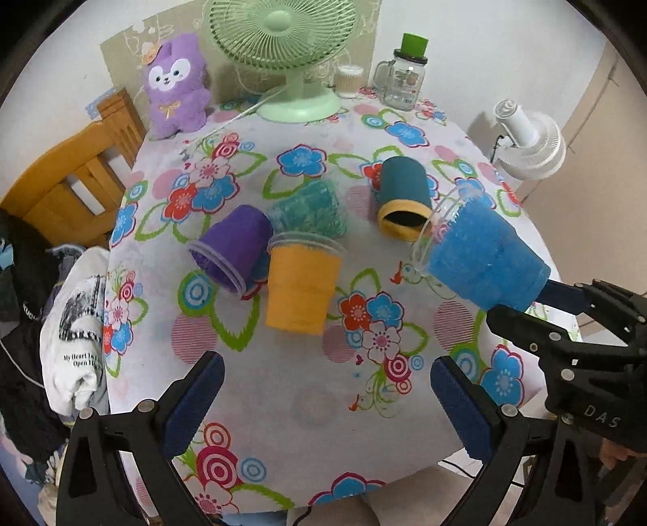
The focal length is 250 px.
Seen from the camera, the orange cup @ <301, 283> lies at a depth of 0.205m.
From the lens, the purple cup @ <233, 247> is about 0.213m away.
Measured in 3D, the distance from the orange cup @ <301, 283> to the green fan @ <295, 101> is 0.397m.
